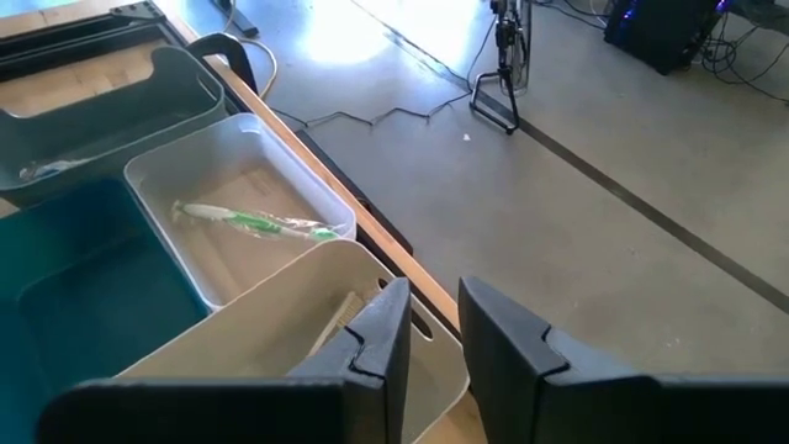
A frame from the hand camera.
How far left or right should I steer the arm to line up with the green toothbrush @ <260, 222>?
A. right: 14.0 centimeters B. left: 14.0 centimeters
Answer: B. left: 14.0 centimeters
I want to know how far the green toothbrush @ <260, 222> is from the camera.
A. 54.2 centimeters B. 36.1 centimeters
Answer: B. 36.1 centimeters
